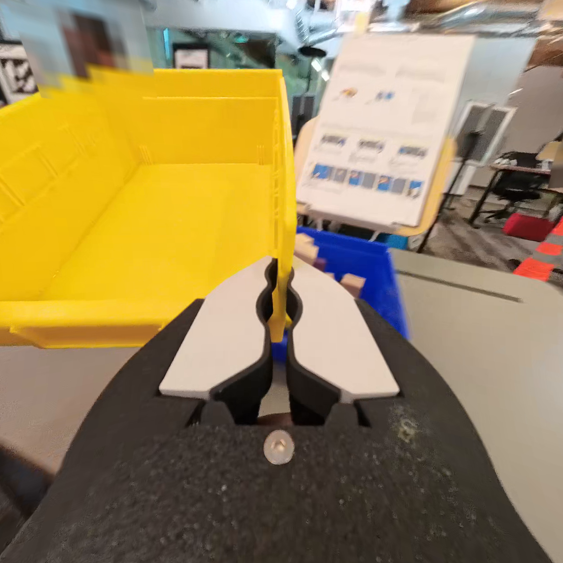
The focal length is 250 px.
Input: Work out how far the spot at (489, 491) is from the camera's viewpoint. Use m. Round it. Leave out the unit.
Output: 0.05
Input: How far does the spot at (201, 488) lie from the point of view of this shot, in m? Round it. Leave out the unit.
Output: 0.04
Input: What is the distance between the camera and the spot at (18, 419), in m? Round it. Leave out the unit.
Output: 0.25
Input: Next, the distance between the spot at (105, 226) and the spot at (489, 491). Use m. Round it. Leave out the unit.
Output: 0.31
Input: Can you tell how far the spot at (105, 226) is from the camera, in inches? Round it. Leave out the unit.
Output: 10
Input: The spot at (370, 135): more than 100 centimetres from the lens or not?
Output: Nope.
